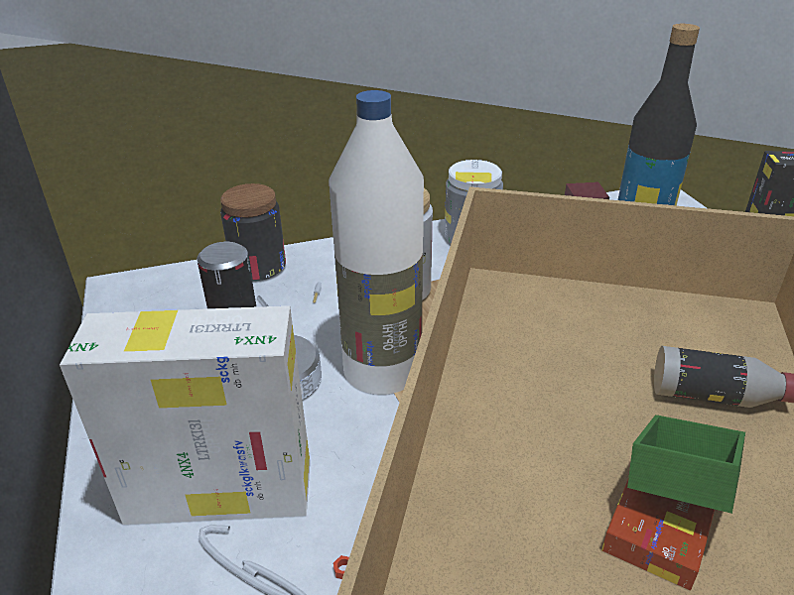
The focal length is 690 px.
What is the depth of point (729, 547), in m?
0.58
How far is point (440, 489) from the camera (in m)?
0.63
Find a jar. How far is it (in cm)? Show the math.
Pixel: (255, 227)
Opposite edges: (245, 185), (261, 280)
Span in the image = √((261 − 245)² + (280 − 185)²) = 96 px
True span ≈ 12.5 cm
Depth = focal length × true span ÷ span in the image = 690 × 12.5 ÷ 96 = 89.8 cm
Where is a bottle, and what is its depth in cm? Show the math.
Pixel: (720, 378)
Opposite edges: (721, 402), (728, 354)
Span in the image = √((728 − 721)² + (402 − 354)²) = 49 px
True span ≈ 4.9 cm
Depth = focal length × true span ÷ span in the image = 690 × 4.9 ÷ 49 = 69.0 cm
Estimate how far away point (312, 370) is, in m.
0.73
